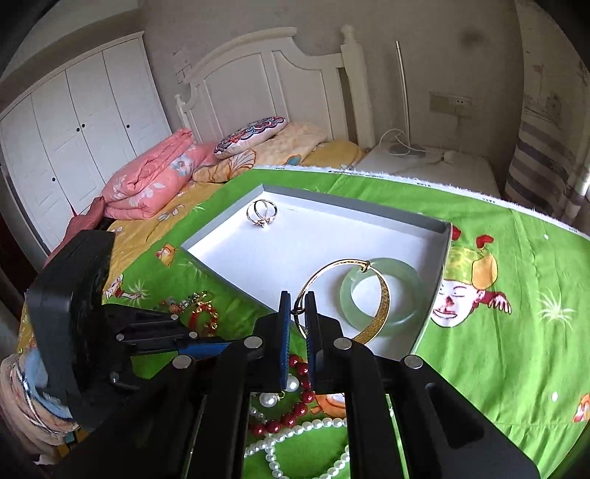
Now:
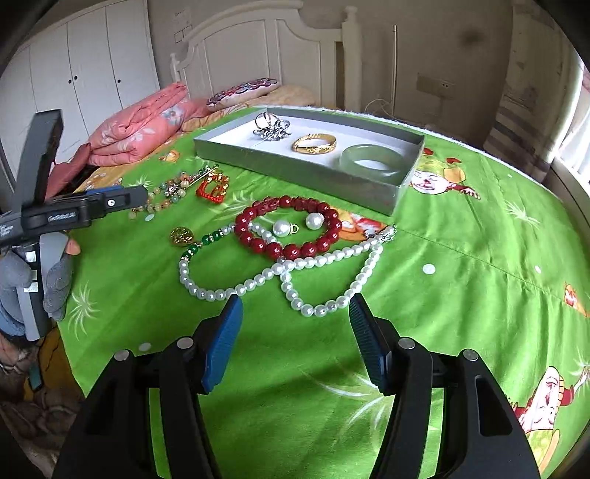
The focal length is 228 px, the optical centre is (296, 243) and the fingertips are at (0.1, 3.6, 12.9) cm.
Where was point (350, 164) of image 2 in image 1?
[353, 308]
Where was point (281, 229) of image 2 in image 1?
[266, 399]
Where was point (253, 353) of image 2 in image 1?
out of view
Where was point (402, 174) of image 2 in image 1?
[421, 318]
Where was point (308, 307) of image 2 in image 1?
[286, 478]
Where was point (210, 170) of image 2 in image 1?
[198, 297]
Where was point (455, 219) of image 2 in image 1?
[473, 364]
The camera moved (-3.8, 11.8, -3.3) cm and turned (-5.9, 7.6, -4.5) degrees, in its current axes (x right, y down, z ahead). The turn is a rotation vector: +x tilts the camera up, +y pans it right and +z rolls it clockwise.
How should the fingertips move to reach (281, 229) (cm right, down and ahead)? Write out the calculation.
In image 1: (266, 399)
Lens distortion: too large to triangulate
Depth ≈ 17.8 cm
Right of the camera = (x - centre x) × depth / focal length = (281 - 296) × 17.8 / 228 = -1.2 cm
Down from the camera = (y - centre y) × depth / focal length = (229 - 243) × 17.8 / 228 = -1.1 cm
Offset = (right, down, depth) - fingertips = (-1.2, -1.1, 17.8) - (0.1, 3.6, 12.9) = (-1.3, -4.7, 4.9) cm
Between the fingers? no
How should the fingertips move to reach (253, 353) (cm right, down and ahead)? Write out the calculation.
In image 1: out of view, so can't triangulate
Depth ≈ 11.9 cm
Right of the camera ≈ -2.5 cm
Down from the camera ≈ 6.4 cm
Offset = (right, down, depth) - fingertips = (-2.5, 6.4, 11.9) - (0.1, 3.6, 12.9) = (-2.6, 2.8, -1.0) cm
Between the fingers? no
